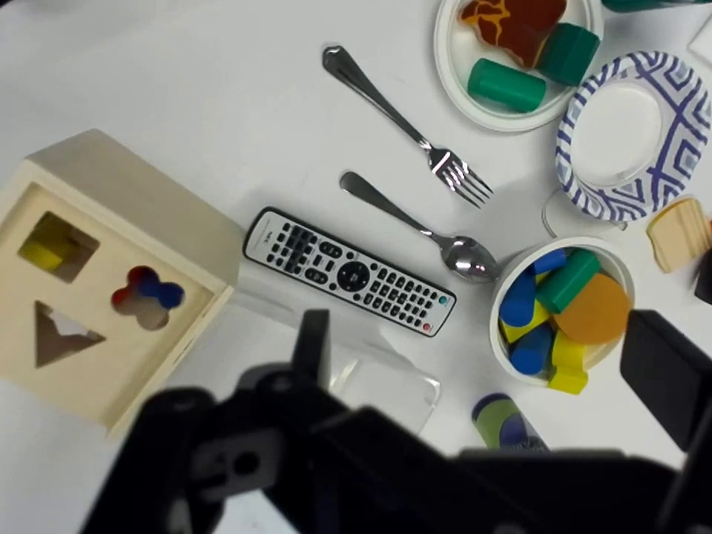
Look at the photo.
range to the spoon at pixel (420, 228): 0.50 meters
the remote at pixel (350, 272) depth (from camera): 0.48 meters
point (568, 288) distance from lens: 0.49 meters
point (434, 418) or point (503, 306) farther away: point (434, 418)
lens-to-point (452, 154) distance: 0.48 meters
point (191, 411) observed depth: 0.11 meters
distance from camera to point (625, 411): 0.63 meters
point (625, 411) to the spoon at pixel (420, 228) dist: 0.35 meters
